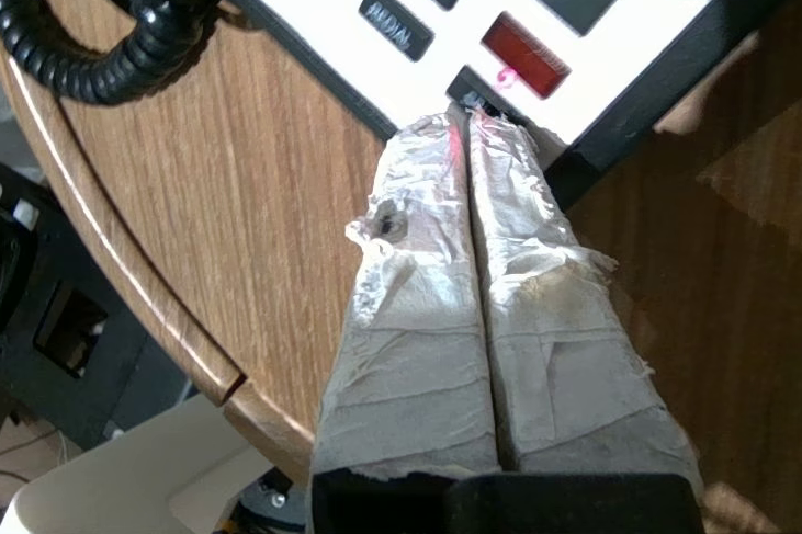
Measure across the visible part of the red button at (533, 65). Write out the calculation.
Actual span ≈ 1.5 cm
Edge pixels: (491, 27), (558, 87)
Span in the image = √((558 − 491)² + (87 − 27)²) = 90 px
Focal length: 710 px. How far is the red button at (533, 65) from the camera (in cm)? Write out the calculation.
Distance = focal length × actual span ÷ span in the image = 710 × 1.5 ÷ 90 = 11.8 cm
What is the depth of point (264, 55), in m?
0.185
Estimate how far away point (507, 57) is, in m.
0.118
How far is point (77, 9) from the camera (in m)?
0.217
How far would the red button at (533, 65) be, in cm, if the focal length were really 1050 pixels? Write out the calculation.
Distance = focal length × actual span ÷ span in the image = 1050 × 1.5 ÷ 90 = 17.5 cm
